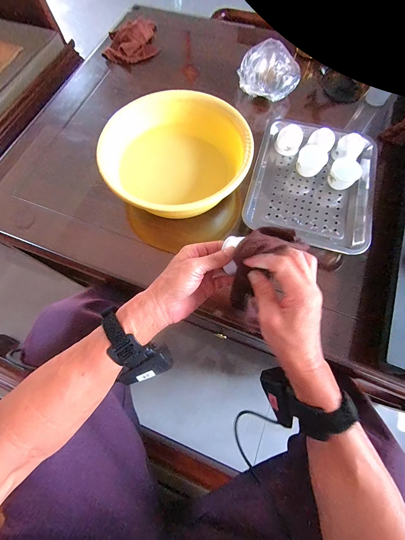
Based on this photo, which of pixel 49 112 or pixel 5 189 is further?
pixel 49 112

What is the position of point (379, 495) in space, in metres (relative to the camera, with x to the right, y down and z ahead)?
(0.168, 0.214, 0.231)

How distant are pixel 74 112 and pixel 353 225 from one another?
0.713 meters

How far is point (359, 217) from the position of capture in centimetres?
47.3

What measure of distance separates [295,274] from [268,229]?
77mm

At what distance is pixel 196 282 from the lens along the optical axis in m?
0.304

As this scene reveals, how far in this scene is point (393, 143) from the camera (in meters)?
0.571

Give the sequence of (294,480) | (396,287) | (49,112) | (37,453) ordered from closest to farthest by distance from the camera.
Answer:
(37,453), (294,480), (396,287), (49,112)

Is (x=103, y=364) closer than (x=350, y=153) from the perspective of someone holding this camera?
Yes

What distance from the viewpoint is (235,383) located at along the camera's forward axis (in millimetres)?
895

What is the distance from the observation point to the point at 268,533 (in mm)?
327

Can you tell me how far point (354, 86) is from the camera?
63.6cm

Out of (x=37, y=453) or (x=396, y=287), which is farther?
(x=396, y=287)

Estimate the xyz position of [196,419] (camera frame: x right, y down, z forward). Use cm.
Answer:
(-2.0, 52.5, 85.2)

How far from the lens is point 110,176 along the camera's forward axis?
464 millimetres

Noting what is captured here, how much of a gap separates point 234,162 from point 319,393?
45.4 centimetres

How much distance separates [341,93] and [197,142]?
0.450 meters

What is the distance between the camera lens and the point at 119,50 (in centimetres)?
67.9

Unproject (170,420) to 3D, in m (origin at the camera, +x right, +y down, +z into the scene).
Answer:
(-0.113, 0.531, 0.854)

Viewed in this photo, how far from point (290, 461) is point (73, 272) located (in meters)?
0.626

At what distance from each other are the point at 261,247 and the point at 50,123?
0.634 metres

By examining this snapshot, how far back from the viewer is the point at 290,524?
1.058 feet

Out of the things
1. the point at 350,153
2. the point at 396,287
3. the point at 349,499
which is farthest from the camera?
the point at 350,153
